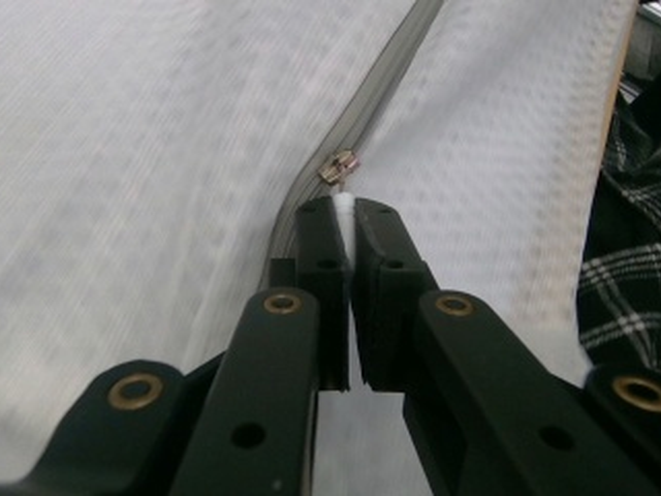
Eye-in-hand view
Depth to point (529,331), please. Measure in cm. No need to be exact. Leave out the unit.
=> 15
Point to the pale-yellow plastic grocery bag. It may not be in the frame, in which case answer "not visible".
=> not visible
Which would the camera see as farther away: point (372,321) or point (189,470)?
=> point (372,321)
